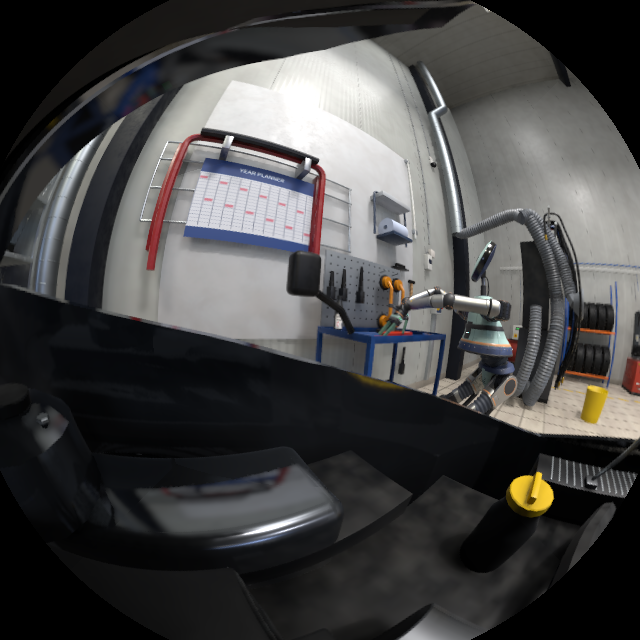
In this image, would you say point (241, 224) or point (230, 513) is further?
point (241, 224)

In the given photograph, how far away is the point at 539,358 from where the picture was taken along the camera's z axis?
166.4 centimetres

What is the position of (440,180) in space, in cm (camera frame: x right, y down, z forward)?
(213.1, -246.6, 277.6)

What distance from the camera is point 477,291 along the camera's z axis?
3.721 m

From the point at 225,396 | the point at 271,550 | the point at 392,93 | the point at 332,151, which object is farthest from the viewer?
the point at 392,93

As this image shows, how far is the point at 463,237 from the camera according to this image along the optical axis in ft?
8.355

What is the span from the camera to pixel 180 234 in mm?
1076

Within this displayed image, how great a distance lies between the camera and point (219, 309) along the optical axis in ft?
4.146

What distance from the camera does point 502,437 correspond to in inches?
12.03

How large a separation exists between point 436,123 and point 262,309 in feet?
15.579

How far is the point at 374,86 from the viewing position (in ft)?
6.262

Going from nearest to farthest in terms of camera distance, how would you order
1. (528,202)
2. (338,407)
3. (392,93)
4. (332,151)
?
(338,407) < (332,151) < (392,93) < (528,202)

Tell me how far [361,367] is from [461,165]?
5.657 metres

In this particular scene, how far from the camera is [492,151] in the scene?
3.253m

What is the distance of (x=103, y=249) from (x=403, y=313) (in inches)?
73.73

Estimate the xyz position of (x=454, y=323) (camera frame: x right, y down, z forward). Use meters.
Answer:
(2.154, 0.056, 2.945)

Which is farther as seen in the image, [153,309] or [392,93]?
[392,93]

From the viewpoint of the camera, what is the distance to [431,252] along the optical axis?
8.030 ft

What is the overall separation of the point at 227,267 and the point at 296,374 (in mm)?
1161

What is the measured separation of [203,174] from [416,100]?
5227 millimetres

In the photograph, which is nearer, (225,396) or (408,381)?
(225,396)

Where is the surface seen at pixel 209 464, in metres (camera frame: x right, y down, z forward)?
(-0.125, 0.164, 0.180)

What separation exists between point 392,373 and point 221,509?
1887 mm
